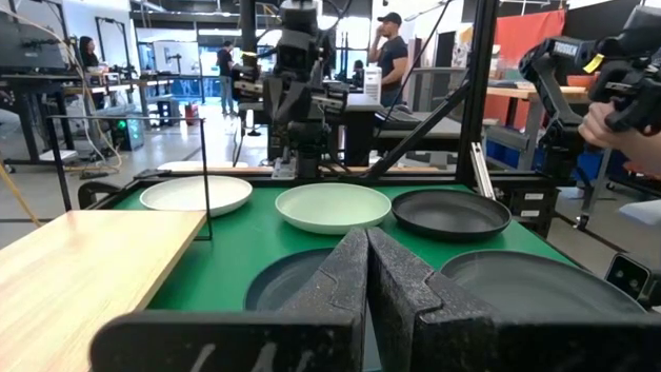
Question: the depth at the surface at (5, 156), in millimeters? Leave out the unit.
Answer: 3753

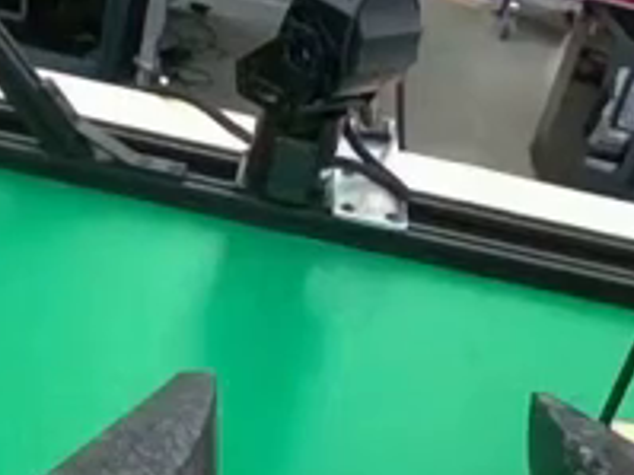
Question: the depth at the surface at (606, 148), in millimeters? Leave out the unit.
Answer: 2783

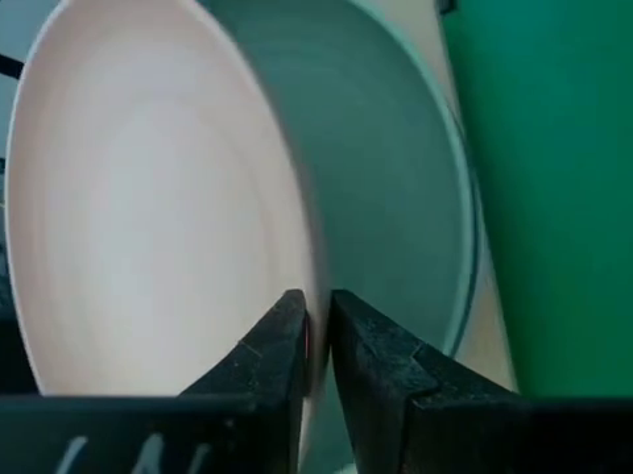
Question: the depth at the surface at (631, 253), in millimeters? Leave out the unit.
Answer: 168

